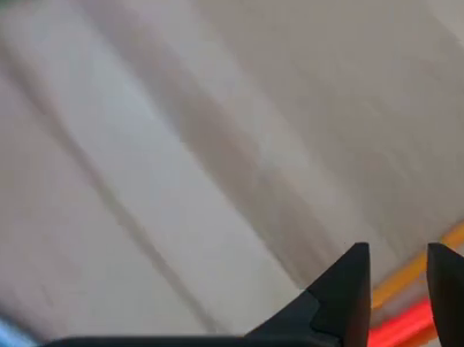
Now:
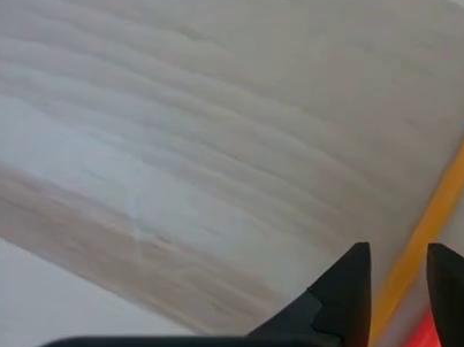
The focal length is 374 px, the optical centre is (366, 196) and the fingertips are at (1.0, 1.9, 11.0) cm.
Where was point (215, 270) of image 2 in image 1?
[301, 211]
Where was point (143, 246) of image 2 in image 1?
[261, 172]
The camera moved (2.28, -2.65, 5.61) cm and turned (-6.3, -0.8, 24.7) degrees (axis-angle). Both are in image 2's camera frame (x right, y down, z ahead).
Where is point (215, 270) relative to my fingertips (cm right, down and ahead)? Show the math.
Same point in image 1: (301, 211)
Lens distortion: small
Corrected for the turn = (301, 211) rotated by (6.3, 0.8, -24.7) degrees = (310, 196)
Disparity in x = 310 - 215 = 95 px
Pixels from centre = 310 - 366 = -56 px
Depth = (focal length × move right - pixels from centre × move ahead) / disparity = (374 × 2.28 - (-56) × 5.61) / 95 = (852.72 - (-314.16)) / 95 = 1166.88 / 95 = 12.3 cm
Right of the camera = (x - centre x) × depth / focal length = (215 - 366) × 12.3 / 374 = -5.0 cm
Down from the camera = (y - centre y) × depth / focal length = (270 - 196) × 12.3 / 374 = 2.4 cm
Offset = (right, down, depth) - fingertips = (-5.0, 2.4, 12.3) - (1.0, 1.9, 11.0) = (-6.0, 0.5, 1.3) cm
Between the fingers? no
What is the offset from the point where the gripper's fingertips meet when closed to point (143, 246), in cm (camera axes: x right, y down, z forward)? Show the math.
Same point in image 1: (261, 172)
Lens distortion: small
Corrected for the turn = (261, 172) rotated by (6.3, 0.8, -24.7) degrees = (257, 177)
Disparity in x = 257 - 143 = 114 px
Pixels from centre = 257 - 366 = -109 px
Depth = (focal length × move right - pixels from centre × move ahead) / disparity = (374 × 2.28 - (-109) × 5.61) / 114 = (852.72 - (-611.49)) / 114 = 1464.21 / 114 = 12.8 cm
Right of the camera = (x - centre x) × depth / focal length = (143 - 366) × 12.8 / 374 = -7.6 cm
Down from the camera = (y - centre y) × depth / focal length = (246 - 196) × 12.8 / 374 = 1.7 cm
Offset = (right, down, depth) - fingertips = (-7.6, 1.7, 12.8) - (1.0, 1.9, 11.0) = (-8.6, -0.2, 1.8) cm
Between the fingers? no
